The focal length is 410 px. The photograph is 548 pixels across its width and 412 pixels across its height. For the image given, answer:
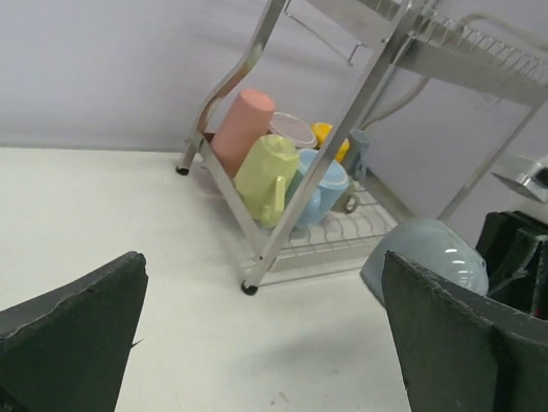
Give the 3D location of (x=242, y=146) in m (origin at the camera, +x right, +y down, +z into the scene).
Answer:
(-0.049, -0.091, 0.633)

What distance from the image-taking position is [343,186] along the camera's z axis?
2.091 feet

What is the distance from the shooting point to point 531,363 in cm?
6.5

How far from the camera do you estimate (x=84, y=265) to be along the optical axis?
1.584 feet

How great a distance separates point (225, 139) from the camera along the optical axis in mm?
638

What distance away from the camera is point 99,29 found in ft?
1.876

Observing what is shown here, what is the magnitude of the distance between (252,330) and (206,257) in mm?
126

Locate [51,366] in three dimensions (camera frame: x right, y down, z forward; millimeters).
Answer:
(-46, 33, 82)

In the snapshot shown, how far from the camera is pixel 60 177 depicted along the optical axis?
0.579 meters

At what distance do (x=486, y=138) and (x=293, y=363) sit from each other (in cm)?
56.5

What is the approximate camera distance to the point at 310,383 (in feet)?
1.603

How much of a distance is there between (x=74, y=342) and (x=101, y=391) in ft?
0.077

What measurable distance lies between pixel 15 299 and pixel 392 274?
0.423 m

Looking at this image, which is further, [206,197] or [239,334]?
[206,197]

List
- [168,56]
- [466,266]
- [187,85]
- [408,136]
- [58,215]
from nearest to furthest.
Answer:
[466,266] → [58,215] → [168,56] → [187,85] → [408,136]

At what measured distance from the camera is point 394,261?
136mm

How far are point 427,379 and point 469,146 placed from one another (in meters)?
0.789

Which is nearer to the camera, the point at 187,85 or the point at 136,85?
the point at 136,85

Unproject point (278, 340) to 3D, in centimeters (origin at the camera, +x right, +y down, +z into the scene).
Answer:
(0.5, 17.0, 51.8)

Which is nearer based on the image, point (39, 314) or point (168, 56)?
point (39, 314)

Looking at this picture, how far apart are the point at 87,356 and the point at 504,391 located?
0.298ft

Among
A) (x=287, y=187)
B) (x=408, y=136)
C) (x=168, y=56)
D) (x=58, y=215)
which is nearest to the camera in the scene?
(x=58, y=215)

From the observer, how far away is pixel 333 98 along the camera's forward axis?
928mm
